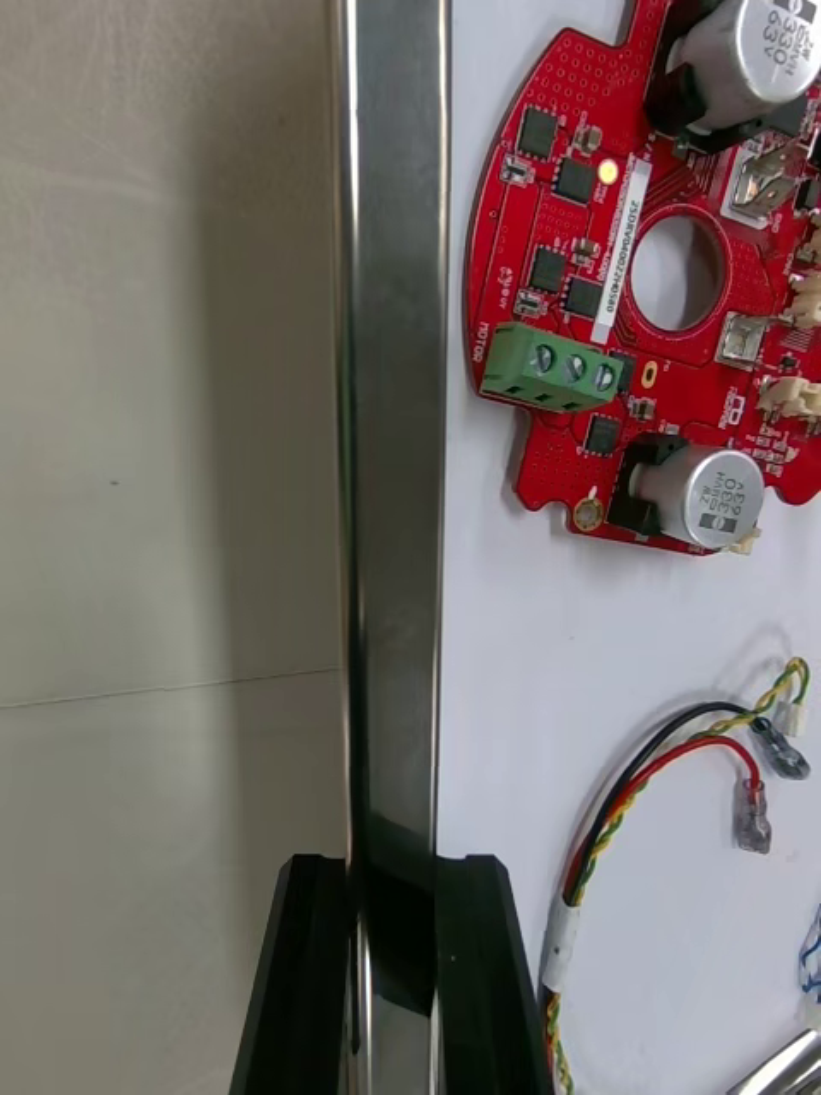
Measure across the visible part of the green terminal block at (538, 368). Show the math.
True size ≈ 2.7 cm
Endpoints: (490, 354), (616, 391)
Size in pixels = sqrt((616 - 490)^2 + (391 - 354)^2) = 131 px
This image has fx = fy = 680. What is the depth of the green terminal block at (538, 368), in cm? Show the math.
Distance from the camera = focal length * true size / size in pixels = 680 * 2.7 / 131 = 14.0 cm
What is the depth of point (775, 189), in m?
0.147
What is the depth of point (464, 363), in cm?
14.3
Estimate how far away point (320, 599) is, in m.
0.145
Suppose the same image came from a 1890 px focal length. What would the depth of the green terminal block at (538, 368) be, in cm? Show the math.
Distance from the camera = focal length * true size / size in pixels = 1890 * 2.7 / 131 = 39.0 cm
